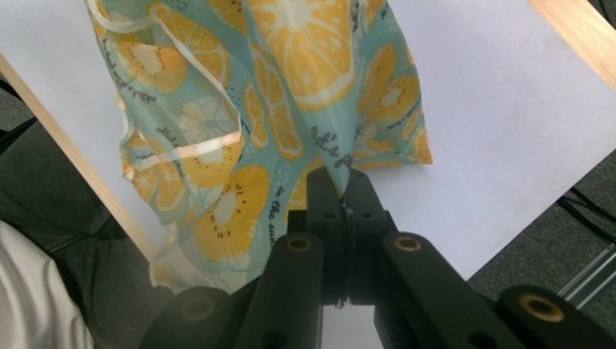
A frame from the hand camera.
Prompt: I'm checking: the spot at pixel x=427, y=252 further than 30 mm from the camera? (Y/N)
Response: Y

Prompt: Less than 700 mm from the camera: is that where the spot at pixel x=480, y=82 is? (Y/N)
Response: Y

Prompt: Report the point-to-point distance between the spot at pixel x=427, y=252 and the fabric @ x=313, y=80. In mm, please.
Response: 52

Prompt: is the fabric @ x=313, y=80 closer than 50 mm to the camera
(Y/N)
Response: N

